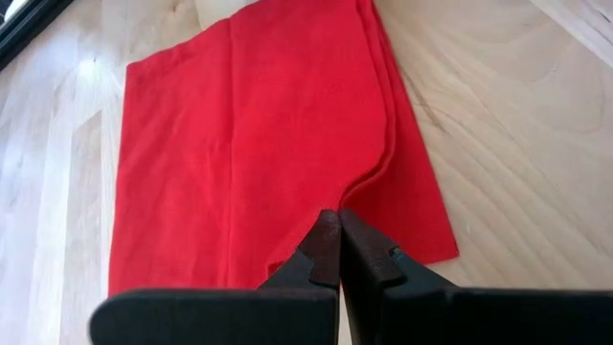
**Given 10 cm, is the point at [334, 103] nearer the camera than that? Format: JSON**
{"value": false}

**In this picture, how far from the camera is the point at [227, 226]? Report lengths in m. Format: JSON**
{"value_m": 0.188}

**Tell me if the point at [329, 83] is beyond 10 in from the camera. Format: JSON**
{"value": false}

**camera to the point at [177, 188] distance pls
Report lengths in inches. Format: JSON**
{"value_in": 8.7}

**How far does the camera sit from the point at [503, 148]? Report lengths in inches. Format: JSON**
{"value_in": 5.5}

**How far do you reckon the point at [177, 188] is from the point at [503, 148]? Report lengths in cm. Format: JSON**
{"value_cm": 20.1}

